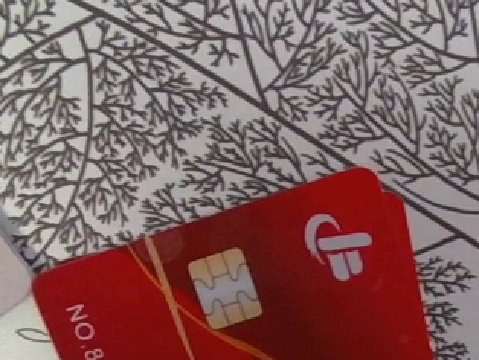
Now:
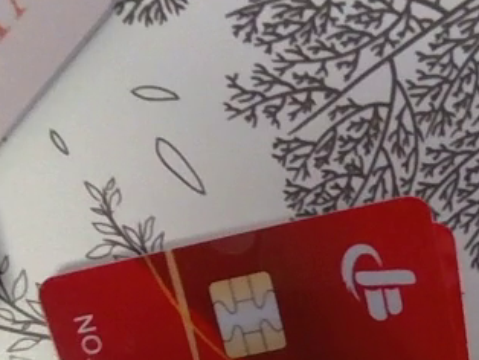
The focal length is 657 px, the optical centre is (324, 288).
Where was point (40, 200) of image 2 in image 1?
out of view
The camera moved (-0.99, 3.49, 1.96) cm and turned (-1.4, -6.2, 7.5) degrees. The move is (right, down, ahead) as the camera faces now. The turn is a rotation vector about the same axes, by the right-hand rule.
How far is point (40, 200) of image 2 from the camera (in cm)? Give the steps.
In image 1: out of view, so can't triangulate
Depth by eye: about 8.8 cm
